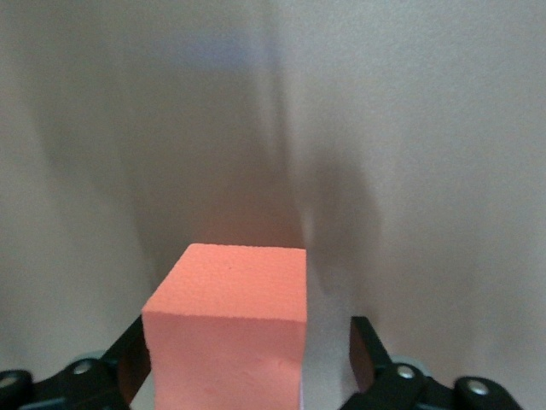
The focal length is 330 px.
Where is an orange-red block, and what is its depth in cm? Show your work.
Pixel: (224, 319)
Opposite edges: (144, 327), (304, 327)
Apparent size = 304 - 144 = 160 px
True size ≈ 5.7 cm
Depth = focal length · true size / apparent size = 330 · 5.7 / 160 = 11.8 cm
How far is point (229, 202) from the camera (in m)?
0.161
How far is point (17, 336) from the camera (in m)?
0.199
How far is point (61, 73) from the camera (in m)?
0.147
